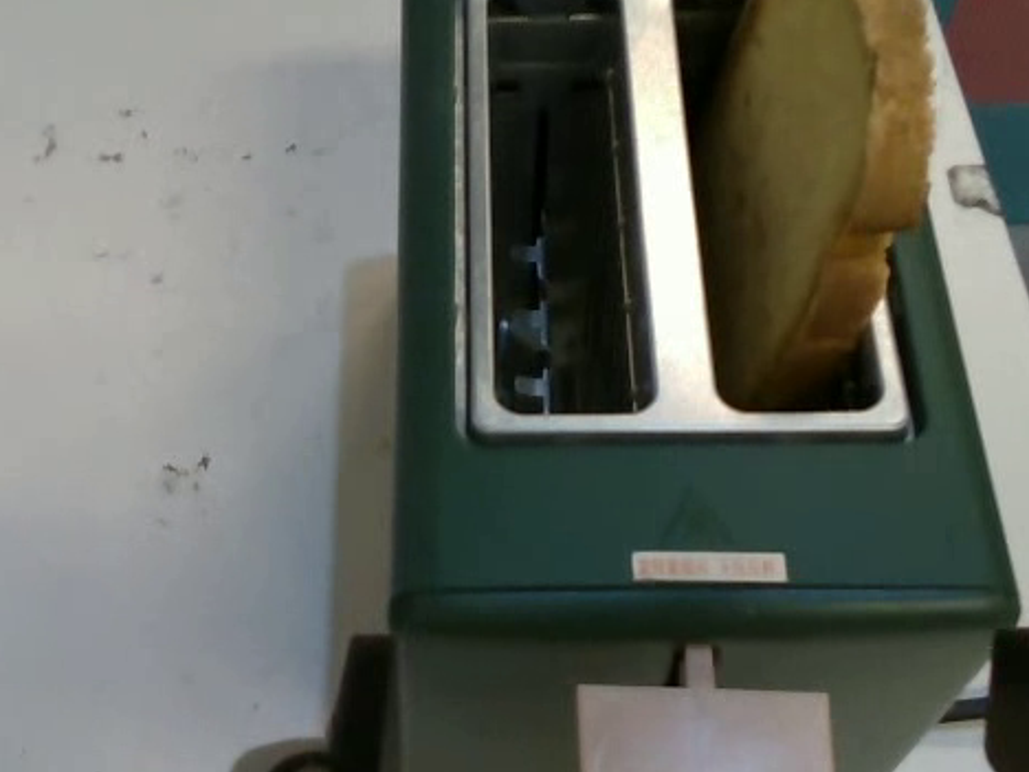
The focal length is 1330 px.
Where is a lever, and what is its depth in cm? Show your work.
Location: (706, 751)
Endpoints: (577, 738), (832, 734)
Size in pixels = sqrt((832 - 577)^2 + (738 - 734)^2) = 255 px
Real size ≈ 5.1 cm
Distance = focal length * real size / size in pixels = 1330 * 5.1 / 255 = 26.6 cm
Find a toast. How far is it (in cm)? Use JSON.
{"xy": [808, 155], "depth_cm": 30.0}
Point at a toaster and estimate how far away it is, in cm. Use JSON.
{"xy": [687, 528], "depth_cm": 27.1}
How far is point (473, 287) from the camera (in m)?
0.31
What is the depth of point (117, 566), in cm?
45.2
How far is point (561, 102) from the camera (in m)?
0.39
